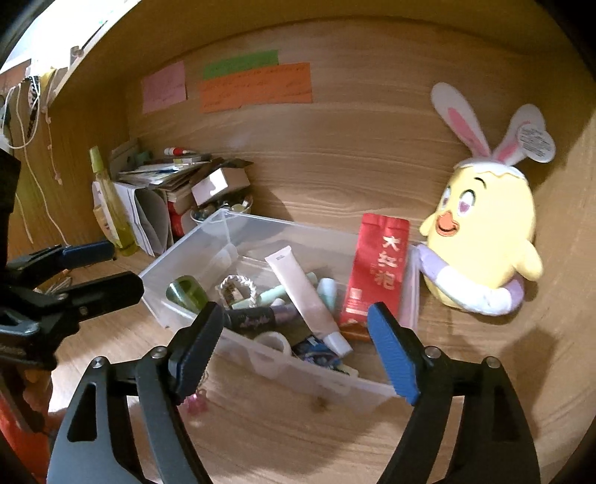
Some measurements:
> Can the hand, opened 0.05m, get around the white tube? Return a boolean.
true
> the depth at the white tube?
roughly 0.243m
